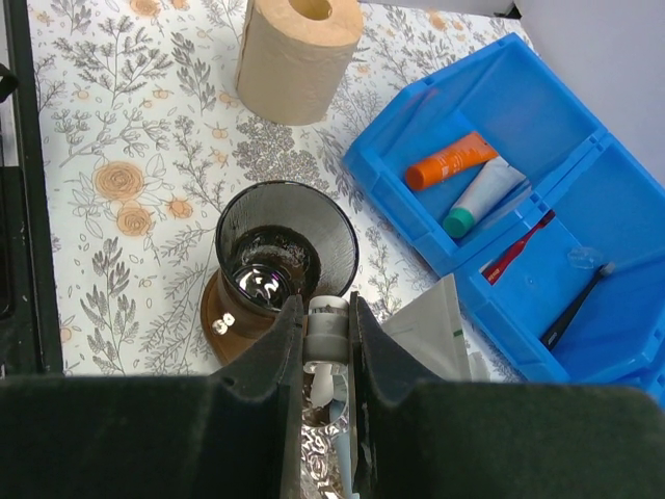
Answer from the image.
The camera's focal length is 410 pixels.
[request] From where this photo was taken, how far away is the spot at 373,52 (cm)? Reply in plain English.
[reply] The spot at 373,52 is at a depth of 53.2 cm.
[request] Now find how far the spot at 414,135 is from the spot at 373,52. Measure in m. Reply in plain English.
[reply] The actual distance between the spot at 373,52 and the spot at 414,135 is close to 0.143 m.
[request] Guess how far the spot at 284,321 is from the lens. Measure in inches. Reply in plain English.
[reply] The spot at 284,321 appears at a camera distance of 4.6 in.
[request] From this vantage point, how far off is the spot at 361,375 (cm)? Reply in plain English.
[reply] In camera coordinates, the spot at 361,375 has a depth of 7.9 cm.
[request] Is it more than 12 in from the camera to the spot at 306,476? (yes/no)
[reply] No
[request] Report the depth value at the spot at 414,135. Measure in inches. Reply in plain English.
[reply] The camera sees the spot at 414,135 at a depth of 18.8 in.
